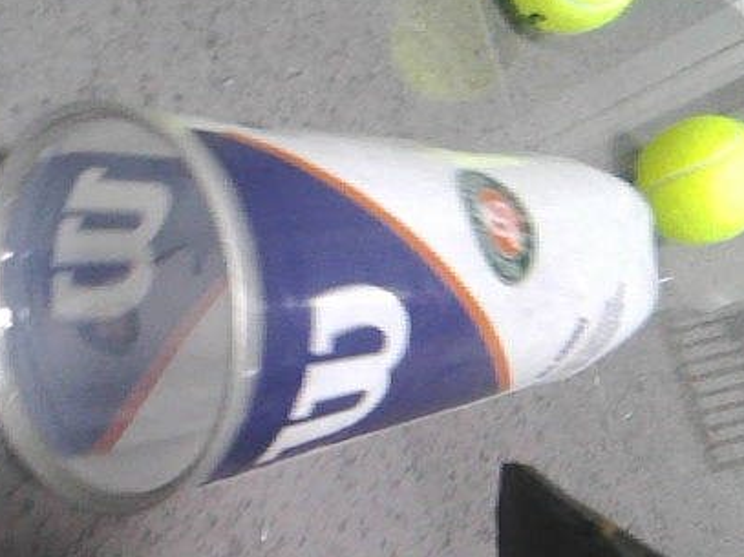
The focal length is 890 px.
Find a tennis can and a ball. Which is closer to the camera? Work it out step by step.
Tennis can: pixel (370, 247), depth ≈ 15.5 cm
Ball: pixel (706, 174), depth ≈ 44.1 cm
Compare the depths: 15.5 < 44.1
Answer: tennis can
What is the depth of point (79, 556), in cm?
18.5
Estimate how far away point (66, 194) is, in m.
0.185
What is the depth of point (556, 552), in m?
0.096
